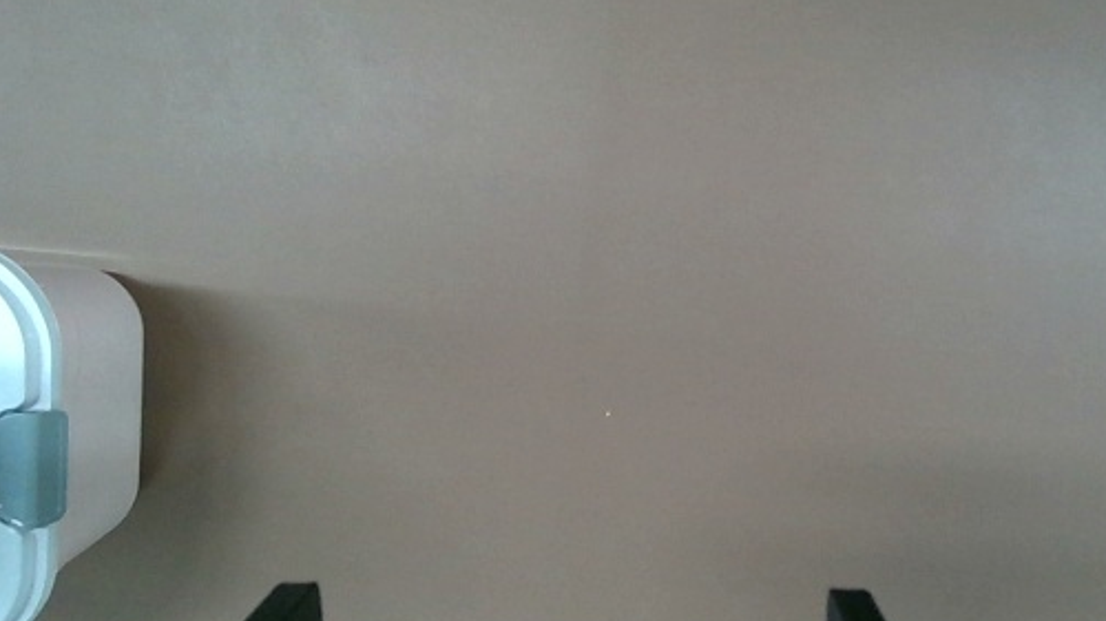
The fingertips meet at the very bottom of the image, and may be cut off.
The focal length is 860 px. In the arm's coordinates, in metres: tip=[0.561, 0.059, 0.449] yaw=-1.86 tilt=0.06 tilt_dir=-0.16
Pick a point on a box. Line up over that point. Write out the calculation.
Box: pixel (18, 429)
Spot straight below the gripper: (624, 349)
Error right in the image ≈ -0.325 m
Error up in the image ≈ -0.023 m
Image right, in the arm's axes = (cos(yaw), sin(yaw)) = (cos(-1.86), sin(-1.86)) = (-0.285, -0.958)
Image up, in the arm's axes = (-sin(yaw), cos(yaw)) = (0.958, -0.285)
Move = error right × image right + error up × image up = -0.325 × (-0.285, -0.958) + (-0.023) × (0.958, -0.285) = (0.071, 0.318) m
New position = tip + move = (0.561, 0.059) + (0.071, 0.318) = (0.632, 0.377) m
Distance to move = √(0.071² + 0.318²) = 0.326 m
Lined up already (within 0.02 m)? 0.326 ≥ 0.02, so no
